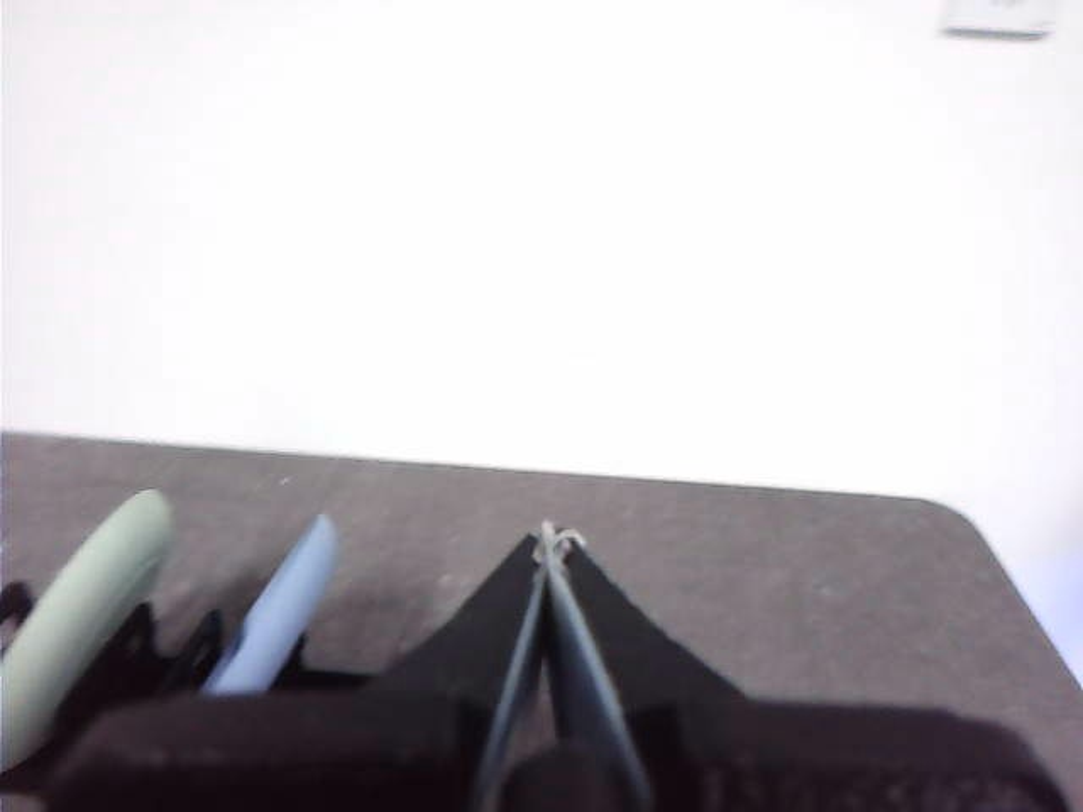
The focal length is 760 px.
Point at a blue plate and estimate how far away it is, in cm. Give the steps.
Position in the image: (280, 611)
Opposite edges: (257, 598), (305, 627)
Size in the image = √((305 − 257)² + (627 − 598)²) = 56 px
Physical size ≈ 3.2 cm
Depth = focal length × physical size ÷ size in the image = 760 × 3.2 ÷ 56 = 43.4 cm
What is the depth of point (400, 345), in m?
0.80
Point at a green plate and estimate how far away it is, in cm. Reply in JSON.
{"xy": [76, 628], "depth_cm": 42.5}
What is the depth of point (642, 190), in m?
0.71
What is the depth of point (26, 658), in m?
0.41
